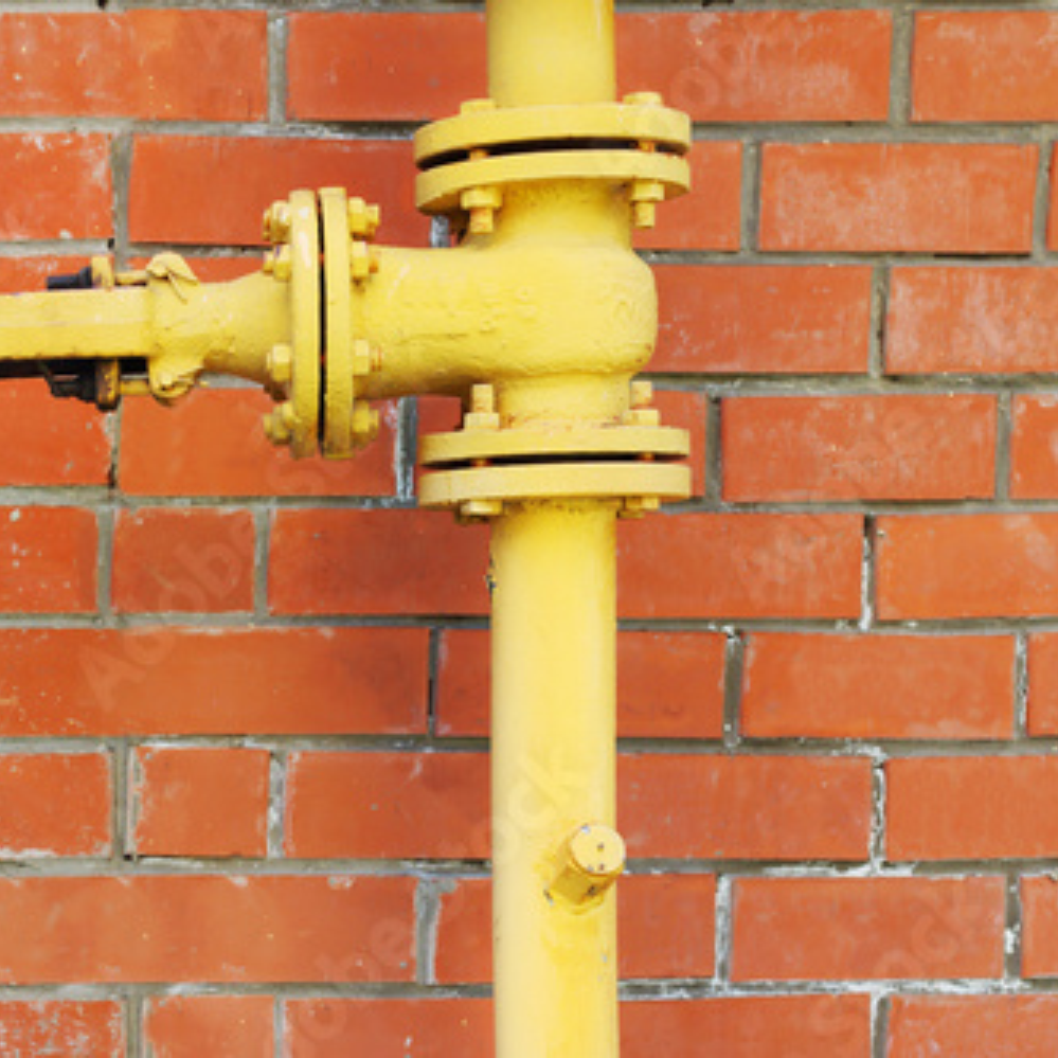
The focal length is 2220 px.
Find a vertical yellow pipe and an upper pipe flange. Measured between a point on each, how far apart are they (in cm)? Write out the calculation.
Vertical yellow pipe: at (551, 776), depth ≈ 184.1 cm
Upper pipe flange: at (551, 154), depth ≈ 178.3 cm
Difference across the image ≈ 50.8 cm
Depth difference = 184.1 - 178.3 = 5.8 cm
Distance = √(difference across the image² + depth difference²) = √(50.8² + 5.8²) = 51.1 cm
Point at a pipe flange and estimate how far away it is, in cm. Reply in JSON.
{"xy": [303, 325], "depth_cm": 173.2}
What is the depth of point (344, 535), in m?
2.18
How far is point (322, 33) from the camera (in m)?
2.15
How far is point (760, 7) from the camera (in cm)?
216.4
